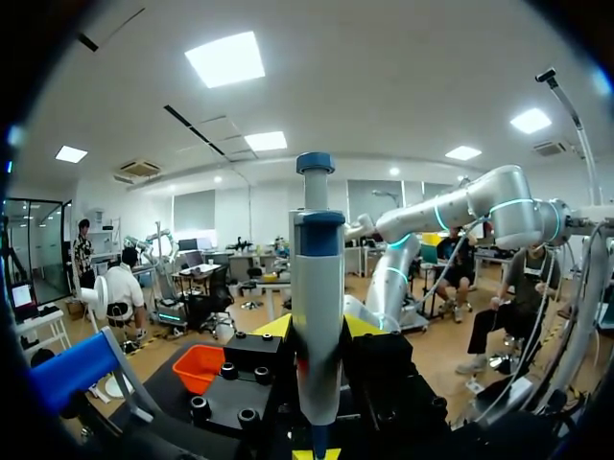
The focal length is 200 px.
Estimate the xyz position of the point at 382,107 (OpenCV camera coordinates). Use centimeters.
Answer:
(80.3, -161.9, 201.8)

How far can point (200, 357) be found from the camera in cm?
48.6

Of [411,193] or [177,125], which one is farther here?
[411,193]

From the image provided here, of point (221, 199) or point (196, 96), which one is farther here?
point (221, 199)

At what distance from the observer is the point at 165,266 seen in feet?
7.574

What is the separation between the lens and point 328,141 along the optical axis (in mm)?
3089

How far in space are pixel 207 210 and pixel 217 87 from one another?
4.256 meters

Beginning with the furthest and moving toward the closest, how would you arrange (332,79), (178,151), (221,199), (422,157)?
(221,199) → (422,157) → (178,151) → (332,79)

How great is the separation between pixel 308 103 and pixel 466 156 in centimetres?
341.4

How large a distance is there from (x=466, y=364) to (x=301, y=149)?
380.6 cm

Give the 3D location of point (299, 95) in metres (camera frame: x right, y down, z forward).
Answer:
(-0.181, -1.564, 1.792)

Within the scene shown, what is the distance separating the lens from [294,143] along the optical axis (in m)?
3.107

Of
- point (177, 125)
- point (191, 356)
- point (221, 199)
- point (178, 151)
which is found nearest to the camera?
point (191, 356)

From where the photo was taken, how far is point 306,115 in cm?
223.9

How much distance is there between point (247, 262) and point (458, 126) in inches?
174.30

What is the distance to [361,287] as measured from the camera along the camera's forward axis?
3924 millimetres

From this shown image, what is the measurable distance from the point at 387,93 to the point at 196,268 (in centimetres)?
307.3

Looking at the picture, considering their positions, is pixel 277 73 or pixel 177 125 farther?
pixel 177 125

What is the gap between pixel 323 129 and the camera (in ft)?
8.803

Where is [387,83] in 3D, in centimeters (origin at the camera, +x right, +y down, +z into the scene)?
(71.8, -159.5, 153.2)

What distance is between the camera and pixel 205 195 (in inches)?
199.22

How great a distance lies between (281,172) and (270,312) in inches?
135.76

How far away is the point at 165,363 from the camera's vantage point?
455 mm
